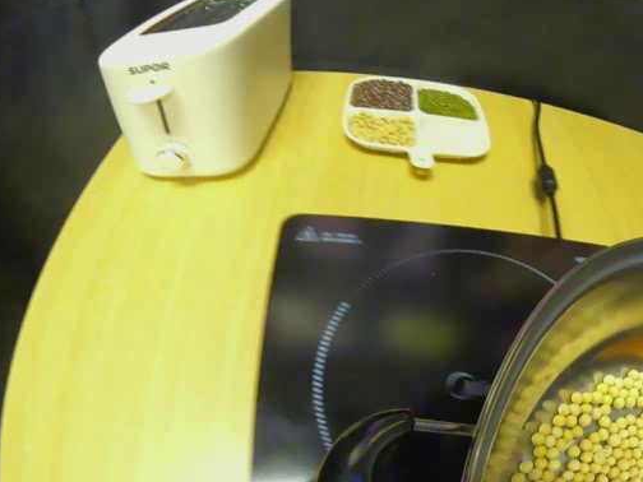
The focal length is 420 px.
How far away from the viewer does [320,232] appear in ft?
0.939

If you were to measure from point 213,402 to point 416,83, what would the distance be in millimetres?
464

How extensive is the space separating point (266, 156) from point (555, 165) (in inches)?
12.58

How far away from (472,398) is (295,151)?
31.3 cm

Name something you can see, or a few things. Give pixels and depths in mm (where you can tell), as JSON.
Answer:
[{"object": "black cable", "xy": [545, 171]}, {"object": "wooden table", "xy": [144, 361], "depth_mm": 269}, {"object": "white toaster", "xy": [198, 80], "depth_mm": 287}]

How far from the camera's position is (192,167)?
0.361 metres

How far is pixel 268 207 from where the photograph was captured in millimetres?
360

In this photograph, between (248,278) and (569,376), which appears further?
(248,278)

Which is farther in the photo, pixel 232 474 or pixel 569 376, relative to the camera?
pixel 232 474

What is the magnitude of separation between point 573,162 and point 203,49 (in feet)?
1.360

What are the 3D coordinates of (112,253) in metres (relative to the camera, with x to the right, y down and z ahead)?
(-0.187, 0.003, 0.332)

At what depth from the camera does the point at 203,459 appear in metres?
0.222

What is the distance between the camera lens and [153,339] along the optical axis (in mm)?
280

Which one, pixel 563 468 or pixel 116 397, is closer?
pixel 563 468

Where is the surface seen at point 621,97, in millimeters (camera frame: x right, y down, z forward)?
(394, -258, 428)

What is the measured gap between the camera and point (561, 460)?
0.472 ft

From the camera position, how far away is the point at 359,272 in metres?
0.266

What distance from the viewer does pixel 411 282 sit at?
0.259 metres
